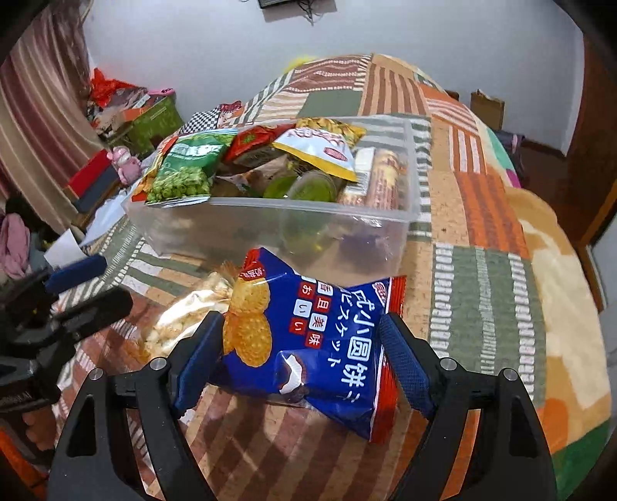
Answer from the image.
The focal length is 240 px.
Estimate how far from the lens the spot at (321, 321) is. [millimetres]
It's roughly 105 millimetres from the lens.

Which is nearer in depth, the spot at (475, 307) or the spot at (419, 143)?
the spot at (475, 307)

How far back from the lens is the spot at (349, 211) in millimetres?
The spot at (349, 211) sits about 109 millimetres away.

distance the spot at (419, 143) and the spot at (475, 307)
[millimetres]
About 248 millimetres.

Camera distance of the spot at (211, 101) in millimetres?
It's 1346 millimetres away.

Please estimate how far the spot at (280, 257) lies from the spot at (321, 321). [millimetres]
Straight line: 70 millimetres.

